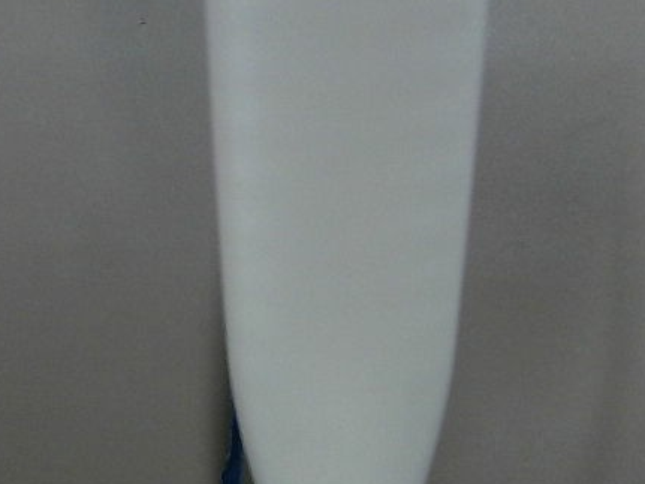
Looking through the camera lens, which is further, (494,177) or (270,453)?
(494,177)

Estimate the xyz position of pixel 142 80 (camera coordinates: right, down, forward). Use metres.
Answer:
(-0.077, -0.070, 0.297)

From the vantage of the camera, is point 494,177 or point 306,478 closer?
point 306,478

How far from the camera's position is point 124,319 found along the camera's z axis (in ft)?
0.977

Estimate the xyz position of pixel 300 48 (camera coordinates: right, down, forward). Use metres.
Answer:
(-0.004, -0.034, 0.123)

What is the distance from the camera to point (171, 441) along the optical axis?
0.298 meters

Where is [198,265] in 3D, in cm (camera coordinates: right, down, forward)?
(-5.4, 1.0, 29.7)

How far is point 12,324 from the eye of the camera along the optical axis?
0.299 meters

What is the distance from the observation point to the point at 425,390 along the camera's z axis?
130mm

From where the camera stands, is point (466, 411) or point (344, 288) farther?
point (466, 411)

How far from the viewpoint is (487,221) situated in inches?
11.57

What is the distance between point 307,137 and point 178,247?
0.604 feet

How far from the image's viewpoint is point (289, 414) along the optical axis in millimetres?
125

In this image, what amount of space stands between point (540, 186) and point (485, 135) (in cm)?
3.1

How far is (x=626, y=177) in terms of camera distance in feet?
0.960

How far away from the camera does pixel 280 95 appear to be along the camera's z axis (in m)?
0.124

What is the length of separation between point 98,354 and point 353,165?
0.212 meters

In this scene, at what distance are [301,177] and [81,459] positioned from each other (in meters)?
0.229

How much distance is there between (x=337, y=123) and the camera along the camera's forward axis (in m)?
0.124

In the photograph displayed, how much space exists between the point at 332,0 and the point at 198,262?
19.2 centimetres

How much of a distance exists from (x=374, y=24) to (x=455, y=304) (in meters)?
0.187
